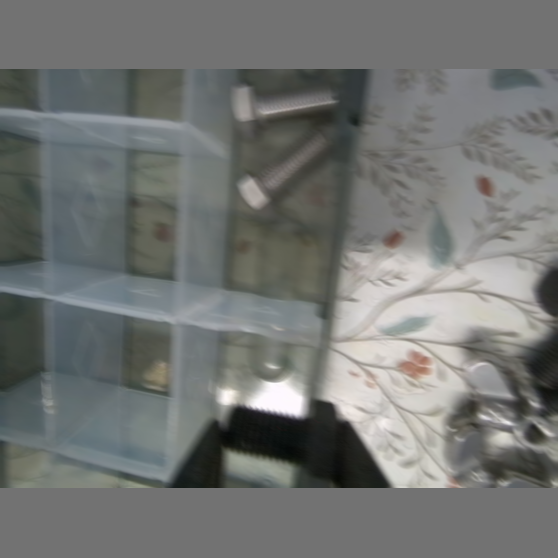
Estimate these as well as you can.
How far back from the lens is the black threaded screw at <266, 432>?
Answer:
Approx. 9.8cm
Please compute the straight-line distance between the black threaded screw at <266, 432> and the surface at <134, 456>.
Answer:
Approx. 9.1cm
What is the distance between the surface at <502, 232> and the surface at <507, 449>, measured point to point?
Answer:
Approx. 11.3cm
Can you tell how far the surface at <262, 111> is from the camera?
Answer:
Approx. 14.1cm
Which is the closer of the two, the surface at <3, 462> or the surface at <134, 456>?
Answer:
The surface at <134, 456>
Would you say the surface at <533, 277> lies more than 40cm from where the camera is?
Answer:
Nope
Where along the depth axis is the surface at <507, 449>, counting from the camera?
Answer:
Approx. 16.7cm
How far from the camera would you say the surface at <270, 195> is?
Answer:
Approx. 14.9cm
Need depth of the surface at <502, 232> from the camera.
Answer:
Approx. 15.2cm
